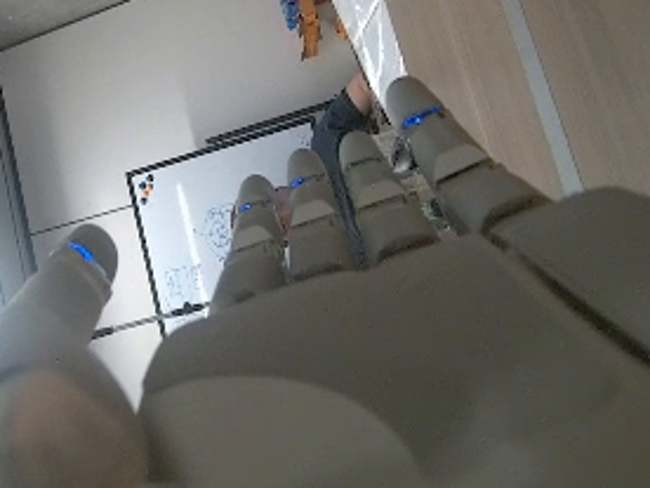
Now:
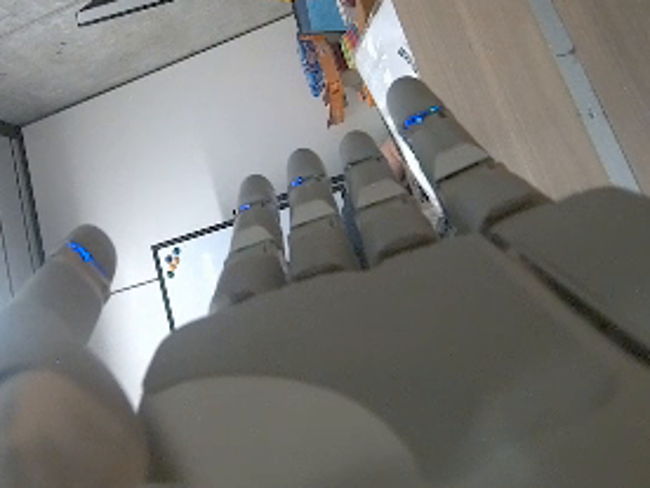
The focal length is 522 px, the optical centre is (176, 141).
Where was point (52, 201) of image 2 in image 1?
[28, 130]
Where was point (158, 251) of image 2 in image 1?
[133, 177]
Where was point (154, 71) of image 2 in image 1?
[130, 0]
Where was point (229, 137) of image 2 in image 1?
[205, 69]
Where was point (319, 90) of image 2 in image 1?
[294, 23]
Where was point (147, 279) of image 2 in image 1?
[119, 205]
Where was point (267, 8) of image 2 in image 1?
out of view
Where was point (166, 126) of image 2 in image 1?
[142, 56]
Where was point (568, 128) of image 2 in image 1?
[493, 11]
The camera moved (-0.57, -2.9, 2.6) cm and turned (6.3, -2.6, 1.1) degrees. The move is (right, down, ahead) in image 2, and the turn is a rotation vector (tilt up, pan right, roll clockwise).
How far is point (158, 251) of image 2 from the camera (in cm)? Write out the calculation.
Match in image 1: (133, 177)
Lens distortion: small, but non-square pixels can throw off triangulation
Depth ≈ 208.5 cm
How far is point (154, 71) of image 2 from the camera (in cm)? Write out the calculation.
Match in image 1: (130, 0)
Lens distortion: small, but non-square pixels can throw off triangulation
Depth ≈ 256.0 cm
